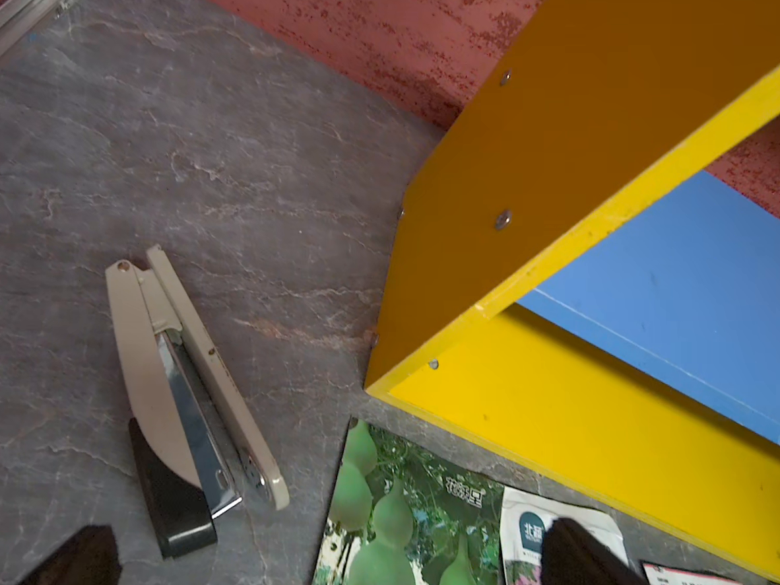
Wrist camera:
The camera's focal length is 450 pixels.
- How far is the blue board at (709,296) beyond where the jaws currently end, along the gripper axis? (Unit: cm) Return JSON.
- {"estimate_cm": 15.3}
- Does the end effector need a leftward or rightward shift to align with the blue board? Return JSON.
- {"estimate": "right"}
